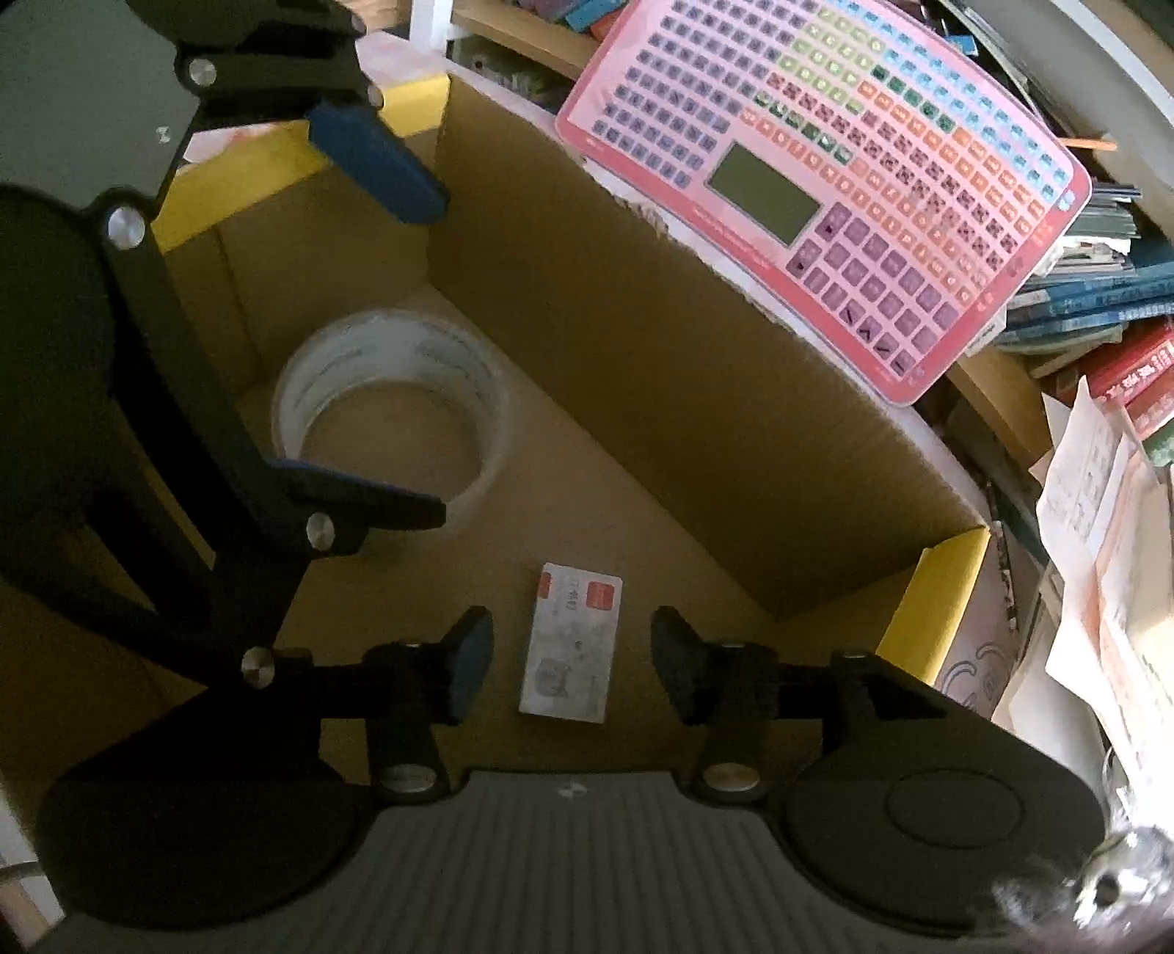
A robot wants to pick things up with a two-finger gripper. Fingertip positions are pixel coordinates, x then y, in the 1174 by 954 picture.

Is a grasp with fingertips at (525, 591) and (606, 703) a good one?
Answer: No

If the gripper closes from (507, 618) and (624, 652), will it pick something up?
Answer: Yes

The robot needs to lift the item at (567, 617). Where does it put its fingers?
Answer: [[495, 634], [632, 658]]

